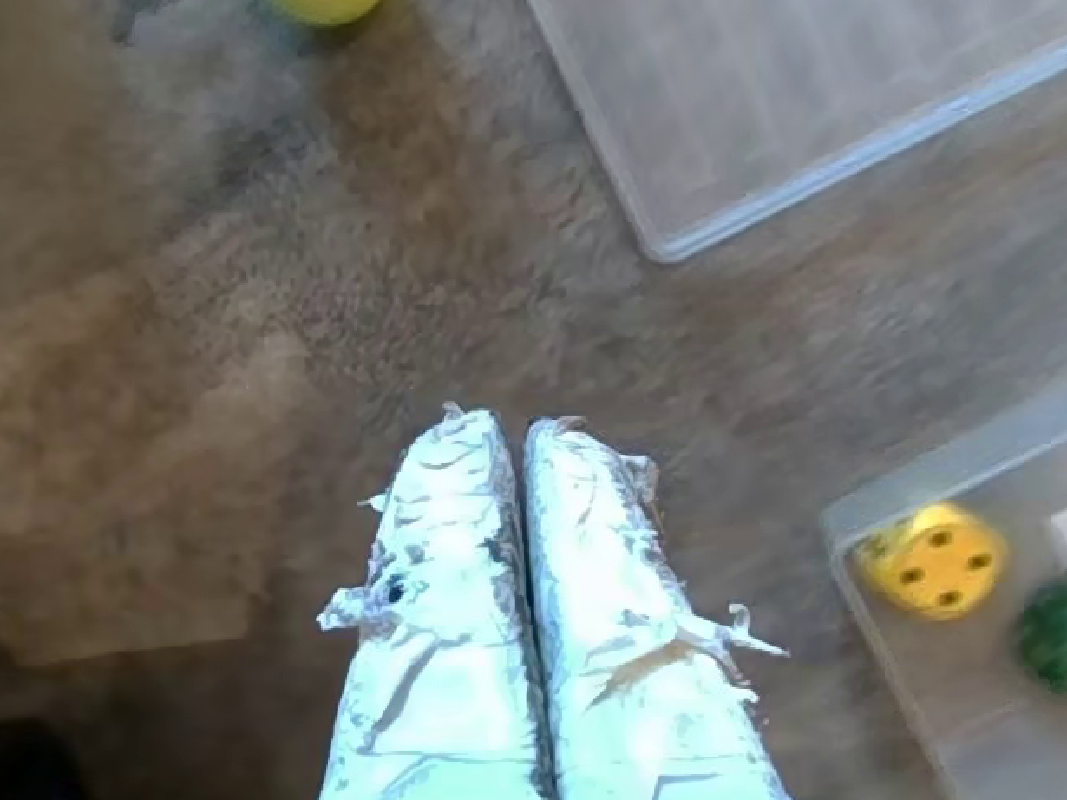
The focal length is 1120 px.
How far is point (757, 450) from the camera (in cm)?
57.6
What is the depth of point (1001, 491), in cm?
56.7
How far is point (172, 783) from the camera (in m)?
0.672
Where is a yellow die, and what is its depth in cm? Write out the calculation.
Location: (934, 559)
Edge pixels: (881, 592), (998, 534)
Apparent size = sqrt((998 - 881)^2 + (592 - 534)^2) = 131 px
True size: about 6.0 cm
Depth = focal length * true size / apparent size = 1120 * 6.0 / 131 = 51.3 cm
